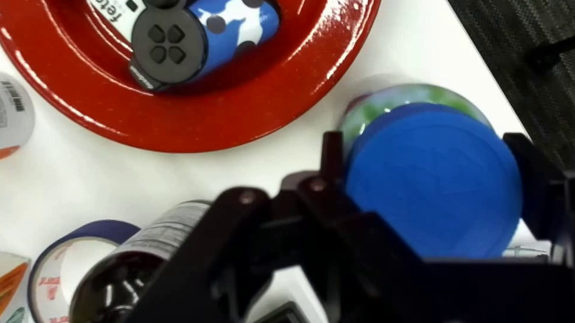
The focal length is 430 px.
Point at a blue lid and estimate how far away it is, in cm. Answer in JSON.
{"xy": [433, 170], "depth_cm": 13.8}
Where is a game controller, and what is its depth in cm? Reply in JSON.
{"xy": [187, 28], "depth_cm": 24.2}
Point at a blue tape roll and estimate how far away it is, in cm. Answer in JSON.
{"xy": [113, 232], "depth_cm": 29.4}
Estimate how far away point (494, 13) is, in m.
1.048
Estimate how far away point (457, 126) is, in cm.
13.8
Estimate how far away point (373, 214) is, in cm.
10.1
